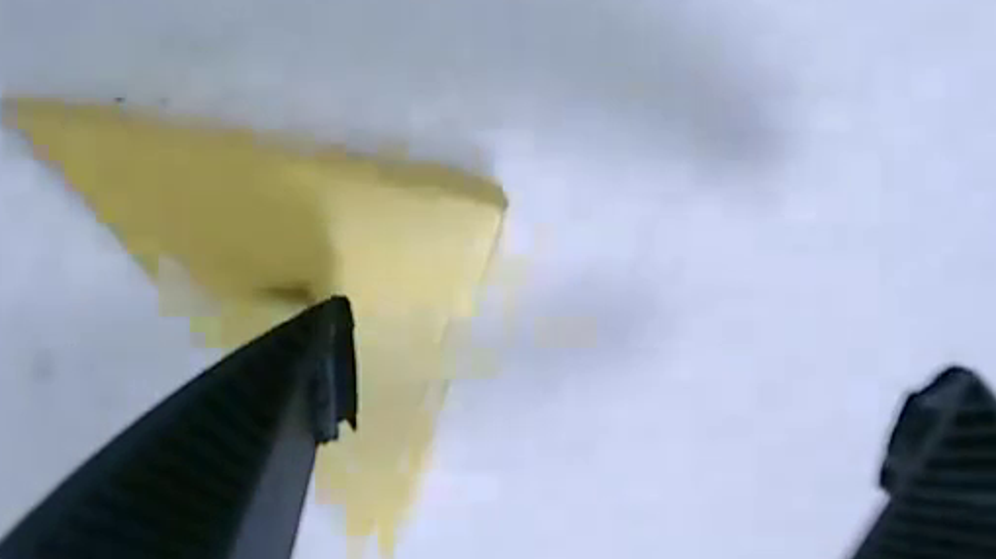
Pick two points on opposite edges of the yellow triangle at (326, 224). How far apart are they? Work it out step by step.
Actual size: about 4.7 cm
Opposite edges: (193, 331), (410, 157)
Size in pixels = sqrt((410 - 193)^2 + (331 - 157)^2) = 278 px
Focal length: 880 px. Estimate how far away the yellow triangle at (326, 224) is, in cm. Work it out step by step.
Distance from the camera = focal length * actual size / size in pixels = 880 * 4.7 / 278 = 14.9 cm
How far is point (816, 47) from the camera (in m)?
0.13
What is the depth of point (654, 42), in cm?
13.0
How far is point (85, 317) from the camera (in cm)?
14.4
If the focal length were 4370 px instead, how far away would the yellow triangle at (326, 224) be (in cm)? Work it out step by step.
Distance from the camera = focal length * actual size / size in pixels = 4370 * 4.7 / 278 = 73.9 cm
